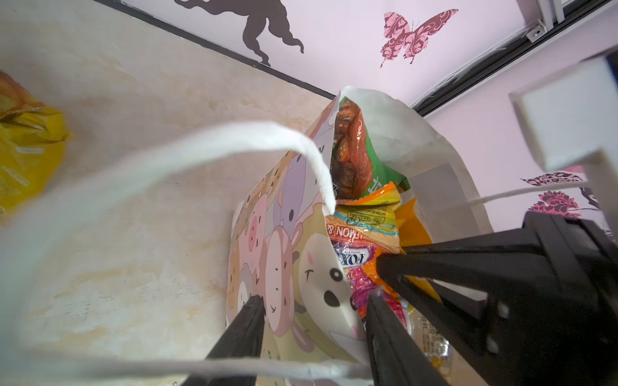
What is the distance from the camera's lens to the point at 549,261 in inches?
3.62

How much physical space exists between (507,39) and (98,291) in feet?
3.12

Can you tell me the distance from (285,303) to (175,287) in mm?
212

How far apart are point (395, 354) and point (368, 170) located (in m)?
0.11

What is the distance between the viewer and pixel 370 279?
13.8 cm

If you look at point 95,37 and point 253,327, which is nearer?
point 253,327

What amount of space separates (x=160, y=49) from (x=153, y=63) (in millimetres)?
33

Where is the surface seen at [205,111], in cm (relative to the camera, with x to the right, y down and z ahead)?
(-17.9, -11.3, 36.0)

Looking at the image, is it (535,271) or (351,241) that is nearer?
(535,271)

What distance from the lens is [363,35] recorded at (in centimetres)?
50.7

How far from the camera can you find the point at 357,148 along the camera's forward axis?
150 mm

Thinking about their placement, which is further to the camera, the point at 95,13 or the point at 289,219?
the point at 95,13

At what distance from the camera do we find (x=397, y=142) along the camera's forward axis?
0.651ft

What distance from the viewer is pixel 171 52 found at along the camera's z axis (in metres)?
0.36

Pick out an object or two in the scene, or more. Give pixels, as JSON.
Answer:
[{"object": "white cord handle", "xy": [200, 140]}]

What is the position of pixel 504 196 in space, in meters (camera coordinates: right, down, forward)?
(0.527, 0.033, 0.589)

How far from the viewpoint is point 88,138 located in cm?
25.7

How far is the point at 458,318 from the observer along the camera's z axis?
0.394 ft
